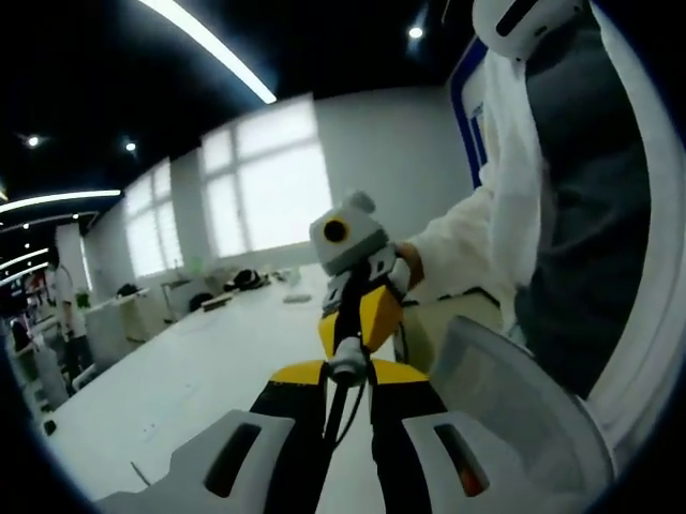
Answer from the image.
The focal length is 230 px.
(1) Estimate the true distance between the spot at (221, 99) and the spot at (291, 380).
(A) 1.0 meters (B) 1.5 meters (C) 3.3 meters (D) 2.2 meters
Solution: C
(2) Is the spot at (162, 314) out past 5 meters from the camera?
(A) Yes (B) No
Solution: B
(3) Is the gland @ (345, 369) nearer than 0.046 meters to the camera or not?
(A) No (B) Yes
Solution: A
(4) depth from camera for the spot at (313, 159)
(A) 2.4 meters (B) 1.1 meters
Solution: A
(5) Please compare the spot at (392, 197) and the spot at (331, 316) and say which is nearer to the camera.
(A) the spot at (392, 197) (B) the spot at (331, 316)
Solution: B
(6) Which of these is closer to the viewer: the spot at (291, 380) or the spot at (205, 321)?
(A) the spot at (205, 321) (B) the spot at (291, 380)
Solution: B
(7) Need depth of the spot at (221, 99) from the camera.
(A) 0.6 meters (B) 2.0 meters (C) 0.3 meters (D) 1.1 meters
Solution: B
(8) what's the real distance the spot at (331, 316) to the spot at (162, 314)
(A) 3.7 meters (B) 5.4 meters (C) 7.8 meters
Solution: A
